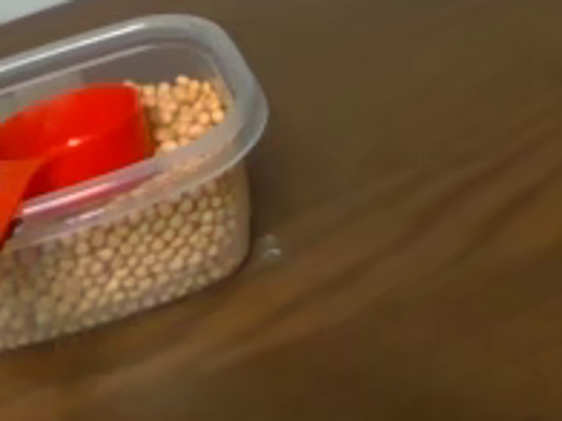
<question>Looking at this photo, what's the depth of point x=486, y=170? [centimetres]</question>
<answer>~38.7cm.</answer>
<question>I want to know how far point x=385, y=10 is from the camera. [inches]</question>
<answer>~19.9in.</answer>
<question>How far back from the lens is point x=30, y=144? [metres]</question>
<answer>~0.339m.</answer>
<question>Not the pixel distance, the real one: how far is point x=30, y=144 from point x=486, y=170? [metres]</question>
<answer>~0.180m.</answer>
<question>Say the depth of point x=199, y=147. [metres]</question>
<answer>~0.309m.</answer>
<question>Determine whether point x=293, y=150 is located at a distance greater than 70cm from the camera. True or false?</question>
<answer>False.</answer>
